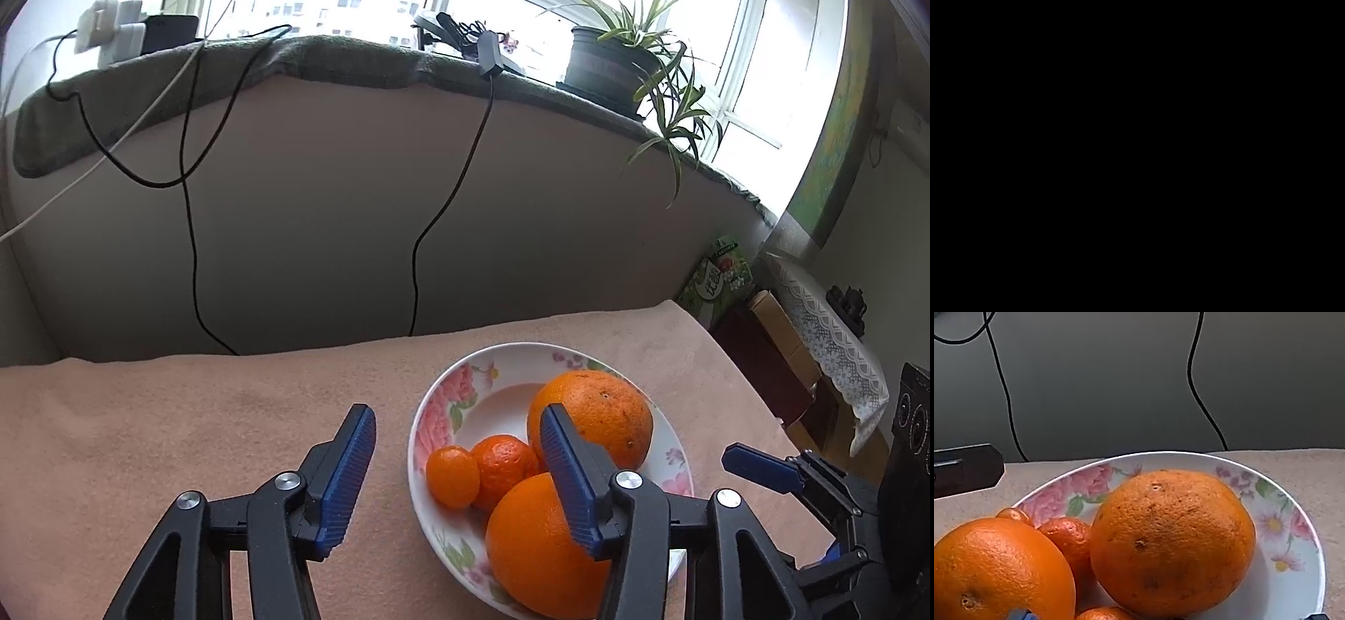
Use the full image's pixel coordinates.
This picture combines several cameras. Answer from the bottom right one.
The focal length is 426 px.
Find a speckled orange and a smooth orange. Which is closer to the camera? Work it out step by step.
Speckled orange: at (1174, 545), depth ≈ 16.1 cm
Smooth orange: at (995, 600), depth ≈ 12.5 cm
Compare the depths: 12.5 < 16.1
Answer: smooth orange
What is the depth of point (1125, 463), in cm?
25.7
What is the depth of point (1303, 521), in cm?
19.2
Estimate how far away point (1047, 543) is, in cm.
15.5
